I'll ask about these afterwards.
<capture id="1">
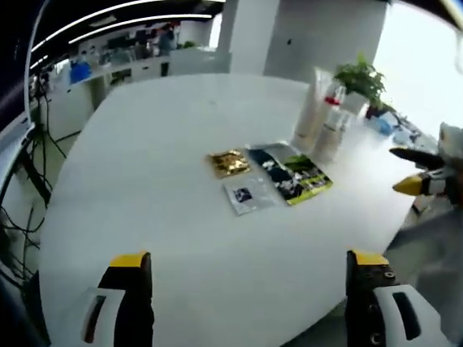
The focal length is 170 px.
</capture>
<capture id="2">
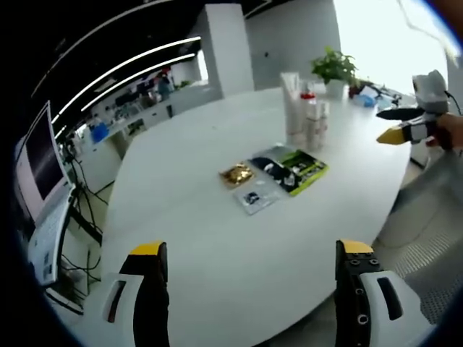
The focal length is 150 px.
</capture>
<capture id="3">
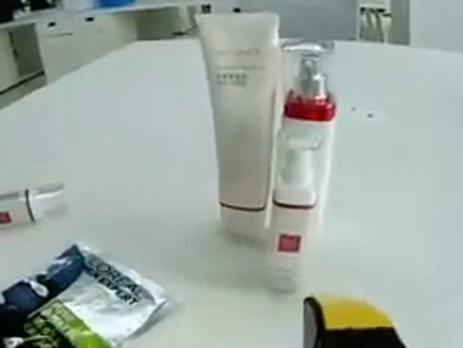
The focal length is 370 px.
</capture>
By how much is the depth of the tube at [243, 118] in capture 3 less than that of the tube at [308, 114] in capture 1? 43 millimeters.
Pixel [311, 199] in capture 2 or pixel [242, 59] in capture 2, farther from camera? Pixel [242, 59] in capture 2.
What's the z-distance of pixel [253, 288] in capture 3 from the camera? ~276 millimeters.
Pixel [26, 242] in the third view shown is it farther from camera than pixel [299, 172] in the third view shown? Yep.
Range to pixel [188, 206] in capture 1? ~229 millimeters.
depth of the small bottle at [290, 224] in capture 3 ~238 millimeters.
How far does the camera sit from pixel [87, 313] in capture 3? ~243 millimeters.
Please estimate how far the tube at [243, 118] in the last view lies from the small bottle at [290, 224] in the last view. ~86 millimeters.
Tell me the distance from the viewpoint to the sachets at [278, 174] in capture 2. ~305 millimeters.
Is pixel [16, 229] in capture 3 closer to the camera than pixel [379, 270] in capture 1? Nope.
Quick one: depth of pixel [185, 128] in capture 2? ~657 millimeters.
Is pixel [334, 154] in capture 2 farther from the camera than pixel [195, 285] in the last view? Yep.
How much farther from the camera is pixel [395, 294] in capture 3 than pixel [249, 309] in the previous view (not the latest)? 131 millimeters.
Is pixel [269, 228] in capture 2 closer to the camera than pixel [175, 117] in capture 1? Yep.
